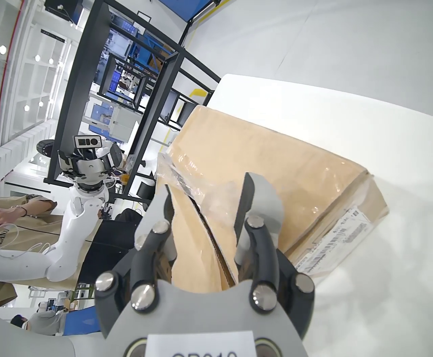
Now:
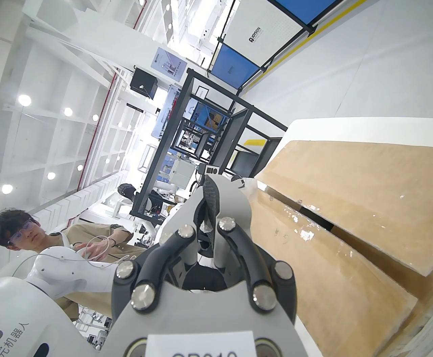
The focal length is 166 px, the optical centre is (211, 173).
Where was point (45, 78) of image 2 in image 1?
out of view
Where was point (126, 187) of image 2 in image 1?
[47, 145]
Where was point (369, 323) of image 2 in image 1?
hidden
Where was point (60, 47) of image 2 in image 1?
out of view
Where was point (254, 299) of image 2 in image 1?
on the gripper
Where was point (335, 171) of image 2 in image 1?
[216, 147]
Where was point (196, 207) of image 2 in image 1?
moved
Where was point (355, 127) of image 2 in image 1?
[274, 91]
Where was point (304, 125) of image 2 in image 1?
[235, 81]
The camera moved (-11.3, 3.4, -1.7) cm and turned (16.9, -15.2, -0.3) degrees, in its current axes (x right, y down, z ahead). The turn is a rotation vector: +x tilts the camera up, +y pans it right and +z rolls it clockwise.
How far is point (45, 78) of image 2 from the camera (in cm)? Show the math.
Match in image 1: out of view, so can't triangulate
Estimated depth ≈ 290.3 cm
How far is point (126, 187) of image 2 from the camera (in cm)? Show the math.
Match in image 1: (47, 145)
Lens distortion: too large to triangulate
Estimated depth ≈ 150.6 cm
